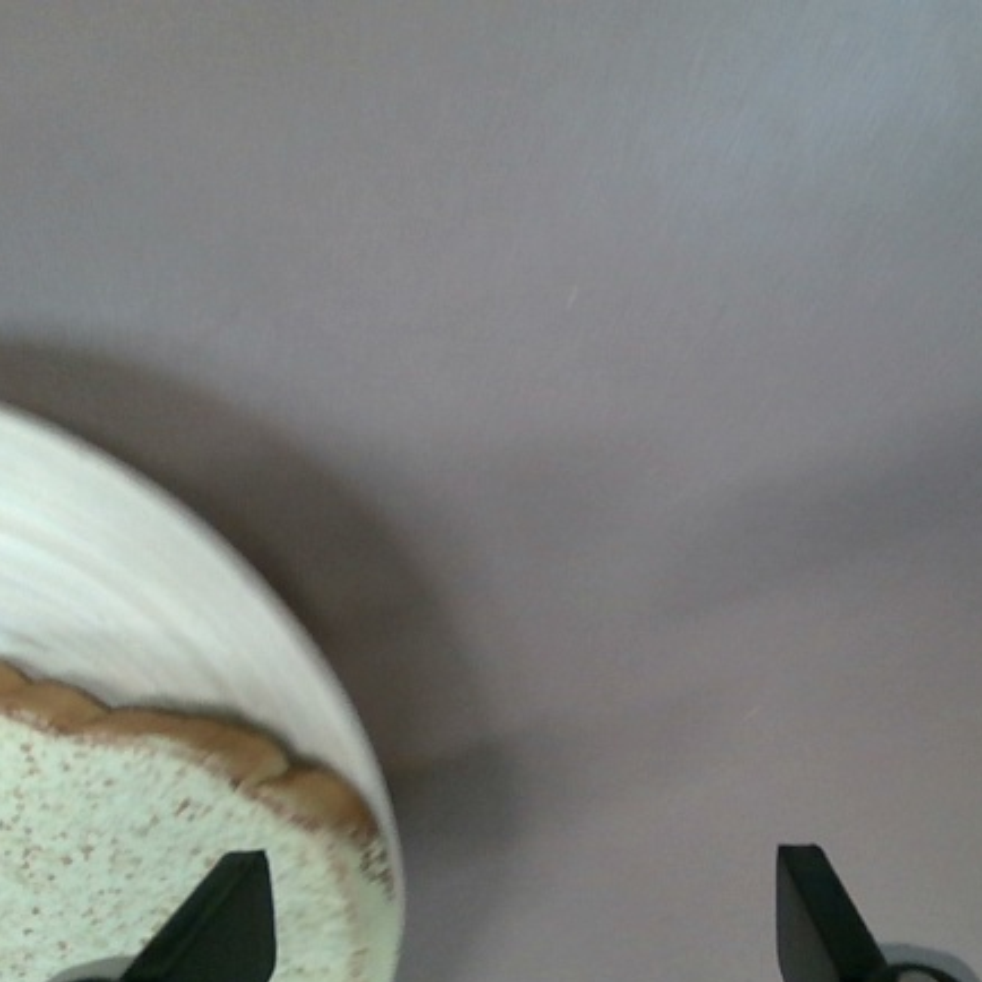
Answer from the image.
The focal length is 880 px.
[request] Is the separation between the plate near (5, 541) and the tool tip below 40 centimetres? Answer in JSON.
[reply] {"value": true}
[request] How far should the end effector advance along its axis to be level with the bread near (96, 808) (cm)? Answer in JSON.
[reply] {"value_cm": 8.0}
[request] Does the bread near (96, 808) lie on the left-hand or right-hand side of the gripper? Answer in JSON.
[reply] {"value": "left"}
